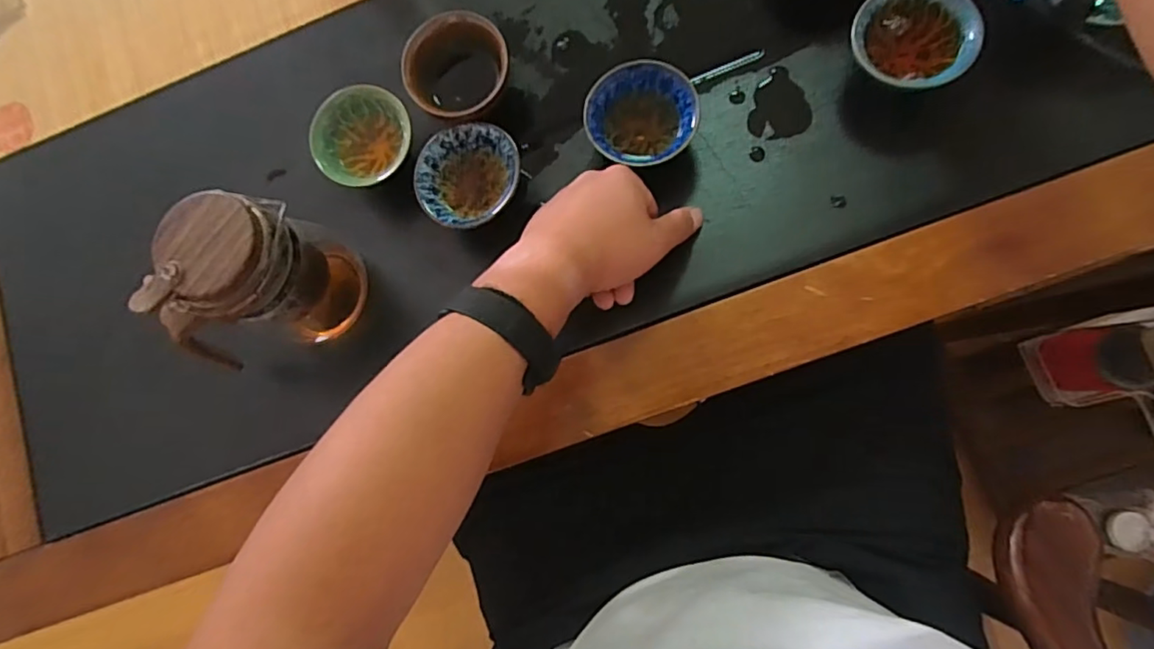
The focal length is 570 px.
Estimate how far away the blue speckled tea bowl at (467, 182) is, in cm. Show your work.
Edges: (413, 171), (521, 171)
True size ~ 8.8 cm
Size in pixels = 521 - 413 = 108 px
Depth = focal length * true size / size in pixels = 570 * 8.8 / 108 = 46.4 cm
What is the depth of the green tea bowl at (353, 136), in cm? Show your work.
Edges: (308, 136), (411, 136)
True size ~ 8.7 cm
Size in pixels = 411 - 308 = 103 px
Depth = focal length * true size / size in pixels = 570 * 8.7 / 103 = 48.1 cm
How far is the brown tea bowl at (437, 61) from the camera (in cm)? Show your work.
Edges: (455, 9), (454, 121)
True size ~ 9.1 cm
Size in pixels = sqrt((455 - 454)**2 + (121 - 9)**2) = 112 px
Depth = focal length * true size / size in pixels = 570 * 9.1 / 112 = 46.3 cm
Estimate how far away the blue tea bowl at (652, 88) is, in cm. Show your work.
Edges: (582, 113), (699, 113)
True size ~ 9.3 cm
Size in pixels = 699 - 582 = 117 px
Depth = focal length * true size / size in pixels = 570 * 9.3 / 117 = 45.3 cm
